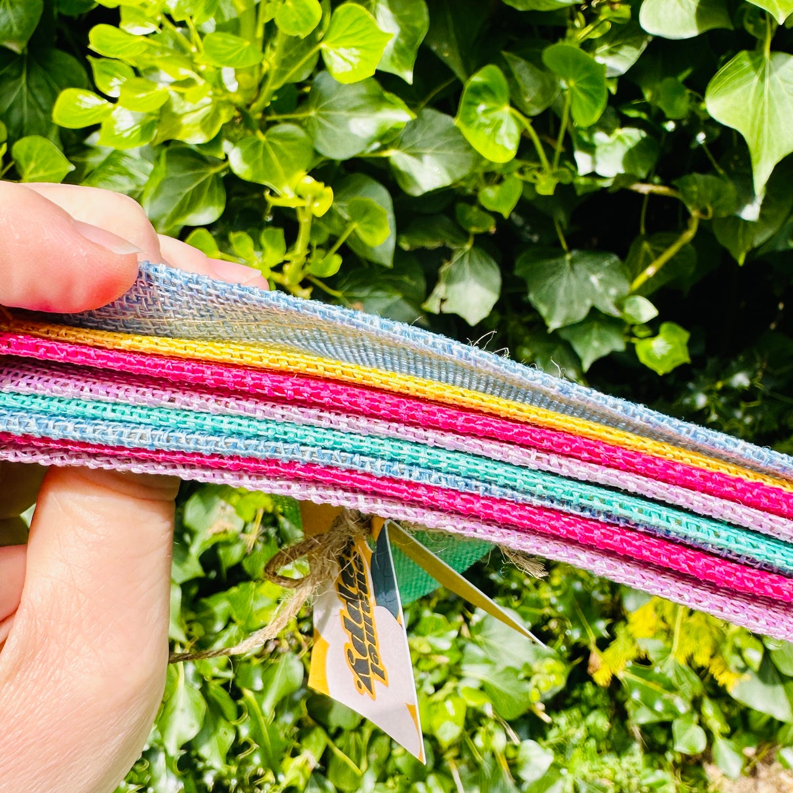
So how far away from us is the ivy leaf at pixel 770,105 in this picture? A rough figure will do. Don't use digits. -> Four hundred eighty millimetres.
